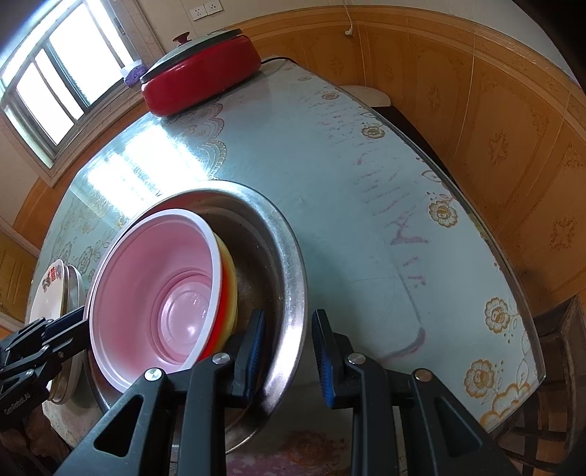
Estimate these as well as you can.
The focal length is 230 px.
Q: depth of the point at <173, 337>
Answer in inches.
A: About 5.9 in.
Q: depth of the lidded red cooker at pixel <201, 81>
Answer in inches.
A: About 14.9 in.
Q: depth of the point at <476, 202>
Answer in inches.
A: About 30.9 in.
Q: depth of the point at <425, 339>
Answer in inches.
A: About 4.8 in.
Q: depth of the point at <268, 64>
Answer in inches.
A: About 19.7 in.
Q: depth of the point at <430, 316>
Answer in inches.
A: About 5.0 in.
